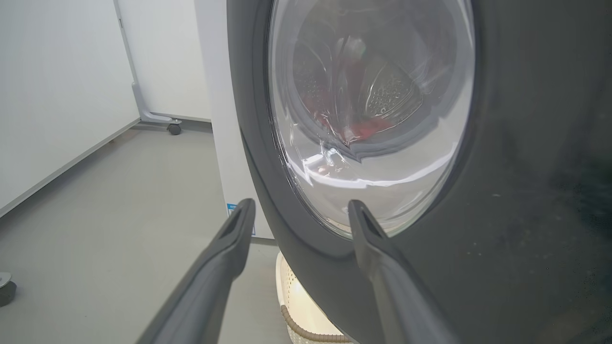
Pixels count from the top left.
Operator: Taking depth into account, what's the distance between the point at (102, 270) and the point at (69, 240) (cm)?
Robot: About 10.6 cm
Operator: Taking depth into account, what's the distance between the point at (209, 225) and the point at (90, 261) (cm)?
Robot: About 23.2 cm
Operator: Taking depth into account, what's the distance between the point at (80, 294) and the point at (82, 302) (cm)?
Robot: About 1.8 cm
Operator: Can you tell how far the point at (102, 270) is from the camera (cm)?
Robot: About 42.7 cm
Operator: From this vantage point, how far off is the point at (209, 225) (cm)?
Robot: About 57.4 cm
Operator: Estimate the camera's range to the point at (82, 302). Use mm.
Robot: About 377 mm
